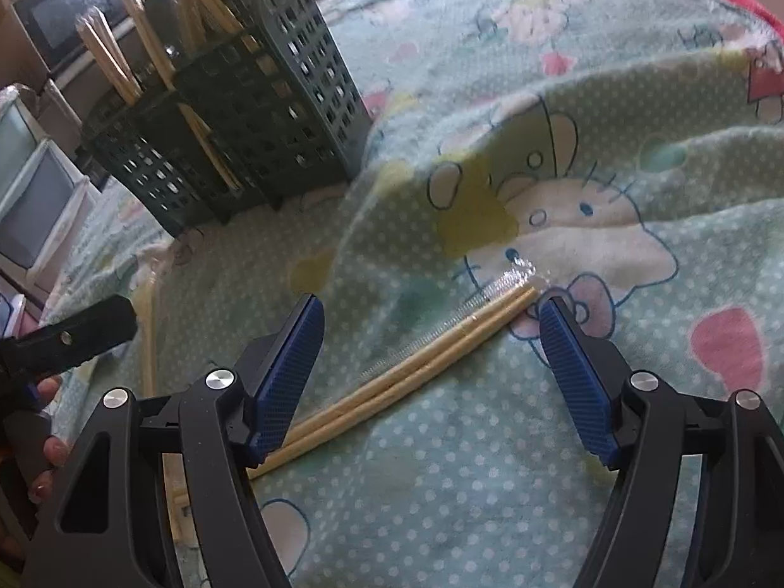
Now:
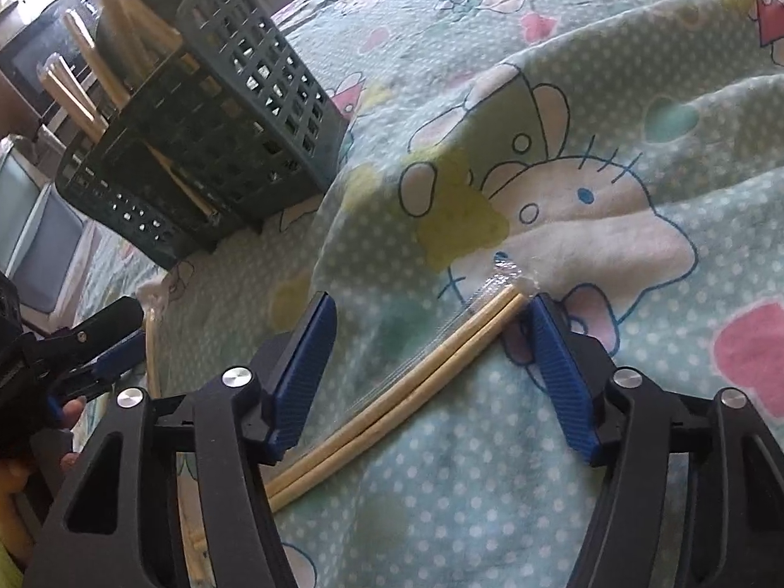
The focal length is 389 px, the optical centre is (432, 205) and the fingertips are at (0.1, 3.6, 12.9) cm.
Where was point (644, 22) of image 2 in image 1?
[649, 72]
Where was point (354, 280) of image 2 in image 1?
[378, 257]
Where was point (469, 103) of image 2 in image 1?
[494, 120]
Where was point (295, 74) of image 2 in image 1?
[336, 70]
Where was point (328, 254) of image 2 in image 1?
[357, 231]
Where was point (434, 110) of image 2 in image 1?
[461, 122]
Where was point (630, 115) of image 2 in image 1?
[628, 148]
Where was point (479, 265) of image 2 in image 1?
[492, 257]
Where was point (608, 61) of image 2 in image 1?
[615, 101]
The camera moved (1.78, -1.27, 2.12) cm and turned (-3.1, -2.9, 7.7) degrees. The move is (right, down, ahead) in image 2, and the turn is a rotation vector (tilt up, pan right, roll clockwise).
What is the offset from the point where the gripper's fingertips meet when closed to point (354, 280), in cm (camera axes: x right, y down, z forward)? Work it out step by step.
Match in image 1: (378, 257)
Lens distortion: small
Corrected for the turn = (378, 257) rotated by (3.1, 2.9, -7.7) degrees = (404, 241)
Parallax in x = 404 − 354 = 50 px
Pixels from centre = 404 − 432 = -28 px
Depth = (focal length × move right − pixels from centre × move ahead) ÷ parallax = (389 × 1.78 − (-28) × 2.12) ÷ 50 = (692.42 − (-59.36)) ÷ 50 = 751.78 ÷ 50 = 15.0 cm
Right of the camera = (x − centre x) × depth ÷ focal length = (354 − 432) × 15.0 ÷ 389 = -3.0 cm
Down from the camera = (y − centre y) × depth ÷ focal length = (280 − 205) × 15.0 ÷ 389 = 2.9 cm
Offset = (right, down, depth) − fingertips = (-3.0, 2.9, 15.0) − (0.1, 3.6, 12.9) = (-3.1, -0.7, 2.1) cm
Between the fingers? no
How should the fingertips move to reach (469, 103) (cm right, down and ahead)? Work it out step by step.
Match in image 1: (494, 120)
Lens distortion: small
Corrected for the turn = (494, 120) rotated by (3.1, 2.9, -7.7) degrees = (502, 88)
Parallax in x = 502 − 469 = 33 px
Pixels from centre = 502 − 432 = 70 px
Depth = (focal length × move right − pixels from centre × move ahead) ÷ parallax = (389 × 1.78 − 70 × 2.12) ÷ 33 = (692.42 − 148.4) ÷ 33 = 544.02 ÷ 33 = 16.5 cm
Right of the camera ≈ 1.6 cm
Down from the camera ≈ -4.5 cm
Offset = (right, down, depth) − fingertips = (1.6, -4.5, 16.5) − (0.1, 3.6, 12.9) = (1.5, -8.1, 3.6) cm
Between the fingers? no
